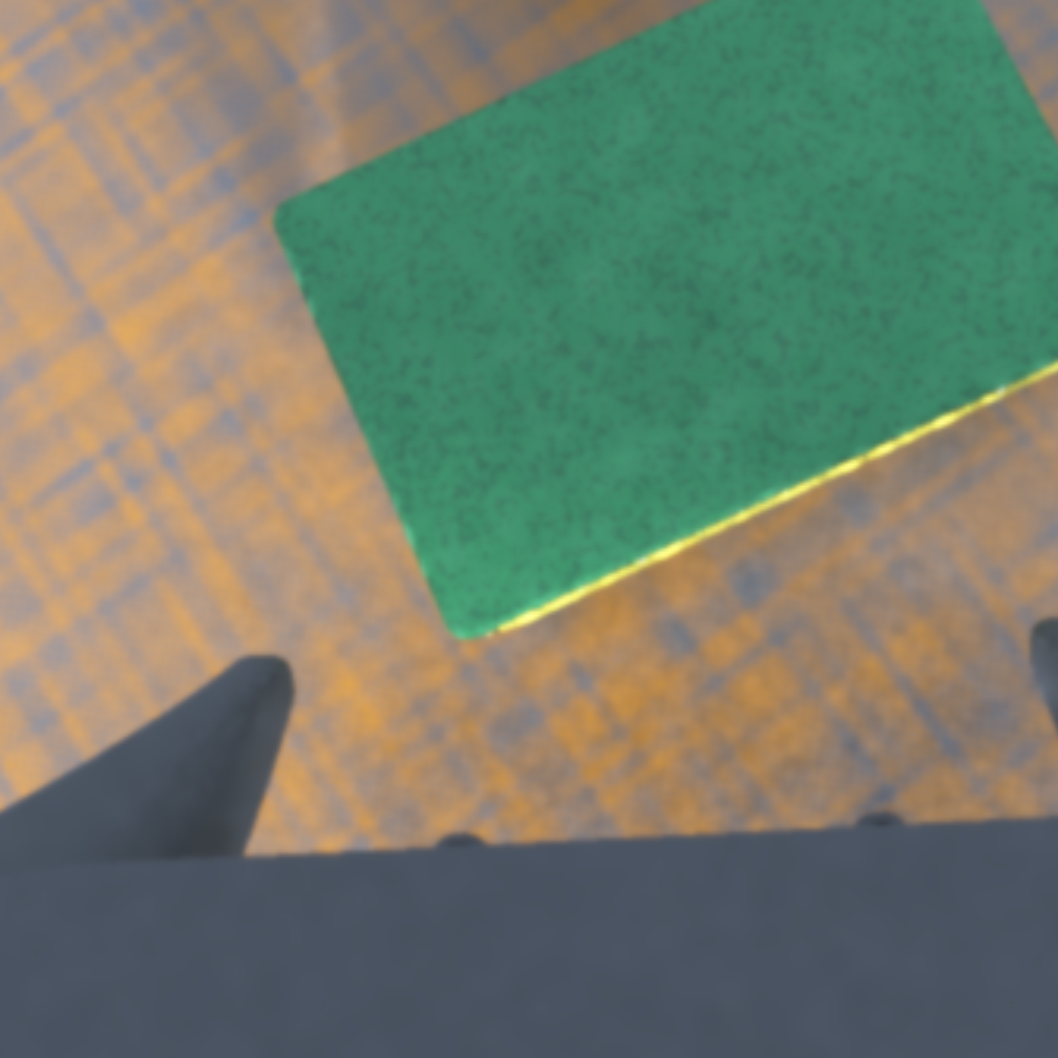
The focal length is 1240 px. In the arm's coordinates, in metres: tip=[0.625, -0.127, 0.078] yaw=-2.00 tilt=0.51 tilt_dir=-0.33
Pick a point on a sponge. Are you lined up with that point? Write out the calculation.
Sponge: pixel (700, 272)
Where the gripper would land: (673, 644)
Gap right in the image ≈ 0.008 m
Gap up in the image ≈ 0.048 m
Image right, in the arm's axes = (cos(yaw), sin(yaw)) = (cos(-2.00), sin(-2.00)) = (-0.416, -0.909)
Image up, in the arm's axes = (-sin(yaw), cos(yaw)) = (0.909, -0.416)
Move = gap right · image right + gap up · image up = 0.008 · (-0.416, -0.909) + 0.048 · (0.909, -0.416) = (0.040, -0.027) m
Goal = tip + move = (0.625, -0.127) + (0.040, -0.027) = (0.665, -0.154) m
Distance to move = √(0.040² + (-0.027)²) = 0.048 m
Lined up (within 0.02 m)? 0.048 ≥ 0.02, so no
